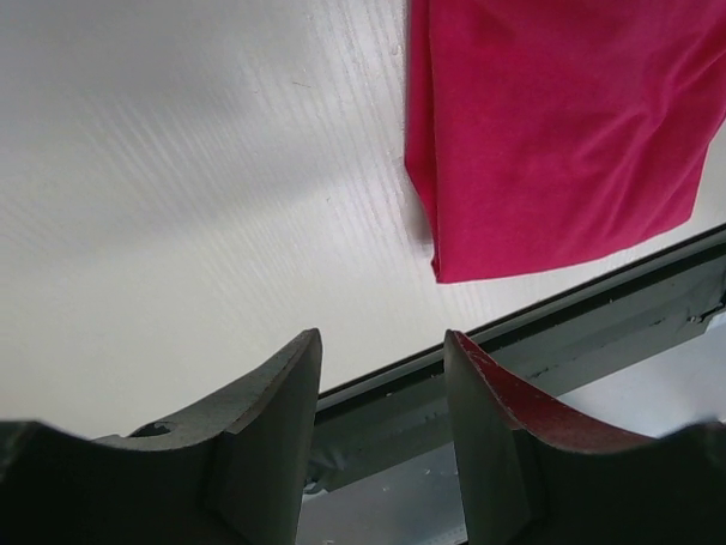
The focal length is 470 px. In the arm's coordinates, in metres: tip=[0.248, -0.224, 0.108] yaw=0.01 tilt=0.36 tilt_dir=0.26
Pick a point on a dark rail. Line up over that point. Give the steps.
Dark rail: at (575, 320)
Where the gripper would land: (304, 190)
Gap right in the picture ~ 0.199 m
Gap up in the picture ~ -0.162 m
Picture right, in the arm's axes = (cos(yaw), sin(yaw)) = (cos(0.01), sin(0.01)) = (1.000, 0.010)
Picture up, in the arm's axes = (-sin(yaw), cos(yaw)) = (-0.010, 1.000)
Move = gap right * picture right + gap up * picture up = 0.199 * (1.000, 0.010) + (-0.162) * (-0.010, 1.000) = (0.201, -0.160) m
New position = tip + move = (0.248, -0.224) + (0.201, -0.160) = (0.449, -0.384) m
Distance to move = sqrt(0.201**2 + (-0.160)**2) = 0.257 m
Lined up to begin with (within 0.02 m)? 0.257 >= 0.02, so no
